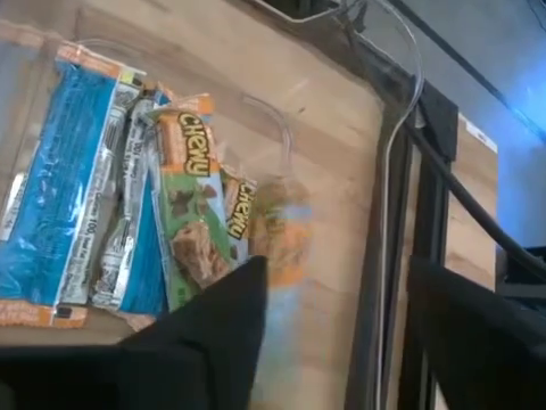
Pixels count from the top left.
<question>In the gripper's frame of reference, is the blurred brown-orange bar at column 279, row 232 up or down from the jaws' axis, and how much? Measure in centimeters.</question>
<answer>down 4.0</answer>
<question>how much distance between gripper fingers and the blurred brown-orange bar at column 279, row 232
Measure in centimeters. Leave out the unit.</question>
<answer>12.3</answer>
